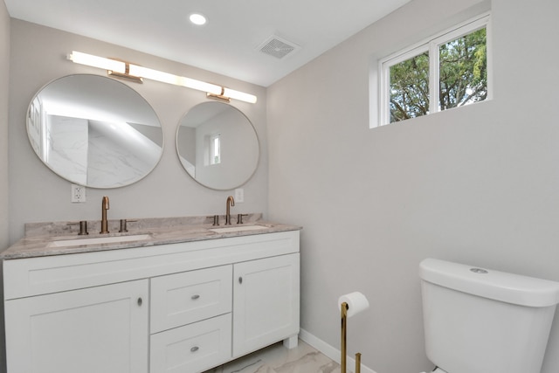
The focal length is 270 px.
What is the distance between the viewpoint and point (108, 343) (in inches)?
53.4

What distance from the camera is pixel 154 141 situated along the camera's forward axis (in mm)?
2055

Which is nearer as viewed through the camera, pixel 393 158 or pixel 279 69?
pixel 393 158

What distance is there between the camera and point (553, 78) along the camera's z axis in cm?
103

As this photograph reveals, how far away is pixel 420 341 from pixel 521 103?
122 centimetres

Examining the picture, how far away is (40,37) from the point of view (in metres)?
1.68

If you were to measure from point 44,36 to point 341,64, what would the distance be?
191cm

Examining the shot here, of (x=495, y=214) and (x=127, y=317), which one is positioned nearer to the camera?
(x=495, y=214)

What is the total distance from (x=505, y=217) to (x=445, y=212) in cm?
24

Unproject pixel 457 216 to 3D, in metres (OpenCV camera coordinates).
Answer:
(0.85, 0.14, 1.30)

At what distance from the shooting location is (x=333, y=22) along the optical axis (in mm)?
1675

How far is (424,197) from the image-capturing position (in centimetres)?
142

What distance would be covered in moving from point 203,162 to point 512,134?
6.48 feet

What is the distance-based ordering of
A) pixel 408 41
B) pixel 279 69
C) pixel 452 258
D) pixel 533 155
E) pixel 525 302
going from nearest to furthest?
pixel 525 302 < pixel 533 155 < pixel 452 258 < pixel 408 41 < pixel 279 69

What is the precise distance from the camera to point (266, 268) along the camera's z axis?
1.91 meters

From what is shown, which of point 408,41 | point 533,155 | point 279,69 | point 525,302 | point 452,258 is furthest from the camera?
point 279,69

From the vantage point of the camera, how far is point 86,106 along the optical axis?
5.99 ft

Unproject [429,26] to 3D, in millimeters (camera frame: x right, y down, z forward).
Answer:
(781, -833, 1413)

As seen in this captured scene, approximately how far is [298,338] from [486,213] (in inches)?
65.2

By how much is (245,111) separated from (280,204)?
929 mm

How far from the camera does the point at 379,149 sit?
1.65 metres

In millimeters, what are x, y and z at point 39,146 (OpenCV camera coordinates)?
(-1479, -248, 1673)

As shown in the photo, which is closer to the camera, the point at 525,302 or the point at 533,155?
the point at 525,302
